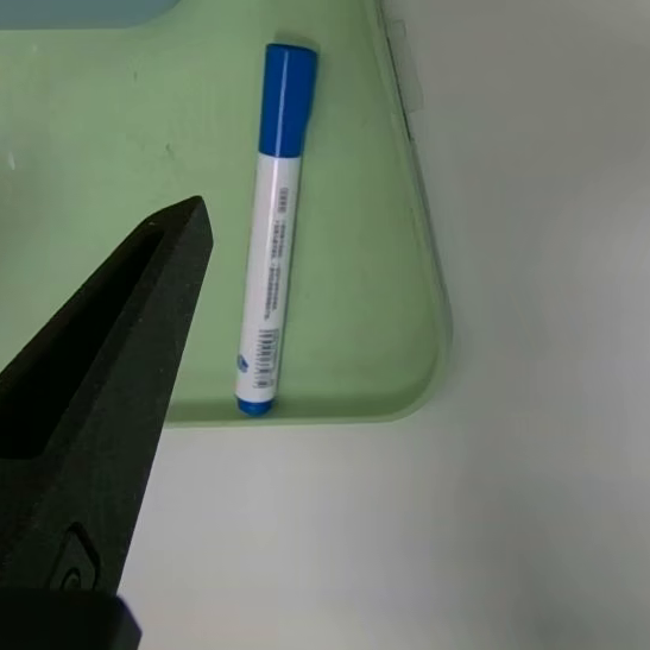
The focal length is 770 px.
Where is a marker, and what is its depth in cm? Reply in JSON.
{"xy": [290, 61], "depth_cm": 26.3}
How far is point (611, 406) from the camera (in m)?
0.266
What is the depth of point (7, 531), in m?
0.066
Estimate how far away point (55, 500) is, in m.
0.073
